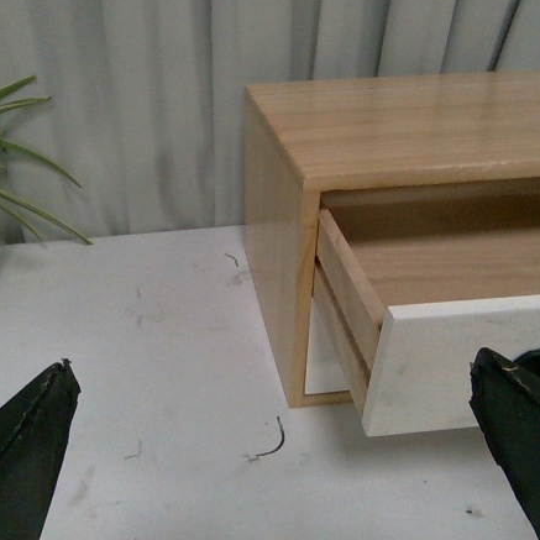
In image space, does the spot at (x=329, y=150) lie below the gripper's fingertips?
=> No.
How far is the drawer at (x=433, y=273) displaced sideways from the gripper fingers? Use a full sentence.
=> In the left-right direction, the drawer is displaced from the claw by 150 mm right.
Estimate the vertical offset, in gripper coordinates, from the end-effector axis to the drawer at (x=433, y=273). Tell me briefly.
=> You'd move 123 mm down.
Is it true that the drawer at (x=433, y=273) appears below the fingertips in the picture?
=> No.
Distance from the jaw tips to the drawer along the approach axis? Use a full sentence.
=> Depth-wise, along the approach, the drawer lies in front of the fingers by 222 mm.
